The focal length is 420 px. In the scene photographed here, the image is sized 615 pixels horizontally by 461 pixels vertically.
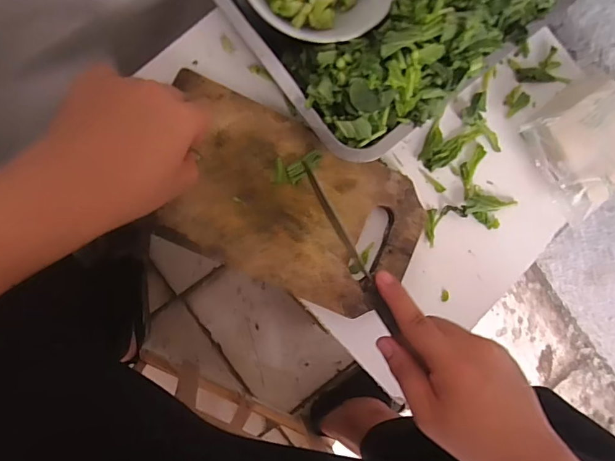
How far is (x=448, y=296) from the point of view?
0.455 metres

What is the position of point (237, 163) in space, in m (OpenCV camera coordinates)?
(-0.067, -0.064, 0.402)

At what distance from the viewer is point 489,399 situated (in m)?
0.309

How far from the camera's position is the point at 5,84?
1.364ft

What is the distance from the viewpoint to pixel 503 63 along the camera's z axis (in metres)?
0.481

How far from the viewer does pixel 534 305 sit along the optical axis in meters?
0.861

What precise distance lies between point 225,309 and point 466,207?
45.7 centimetres

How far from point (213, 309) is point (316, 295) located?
1.235ft

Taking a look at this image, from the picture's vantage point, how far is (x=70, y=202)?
0.251 m

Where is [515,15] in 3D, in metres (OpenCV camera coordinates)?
(0.203, -0.210, 0.425)

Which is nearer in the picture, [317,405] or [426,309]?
[426,309]

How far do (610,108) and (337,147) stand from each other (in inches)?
11.36

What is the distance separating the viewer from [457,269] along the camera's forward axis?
46.1cm

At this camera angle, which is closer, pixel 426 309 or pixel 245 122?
pixel 245 122

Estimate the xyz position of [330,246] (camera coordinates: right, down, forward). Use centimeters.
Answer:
(2.3, 1.6, 42.7)

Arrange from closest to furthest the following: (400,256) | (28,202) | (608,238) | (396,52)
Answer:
1. (28,202)
2. (396,52)
3. (400,256)
4. (608,238)

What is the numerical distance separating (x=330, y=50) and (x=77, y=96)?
0.211 meters

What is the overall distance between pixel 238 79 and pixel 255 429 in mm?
599

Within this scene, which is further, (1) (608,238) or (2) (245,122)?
(1) (608,238)

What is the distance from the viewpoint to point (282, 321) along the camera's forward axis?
0.765 m

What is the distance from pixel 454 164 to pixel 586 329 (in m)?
0.601

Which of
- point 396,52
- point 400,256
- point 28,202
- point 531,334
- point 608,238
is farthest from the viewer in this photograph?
point 531,334

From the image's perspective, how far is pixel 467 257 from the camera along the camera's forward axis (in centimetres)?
46.4
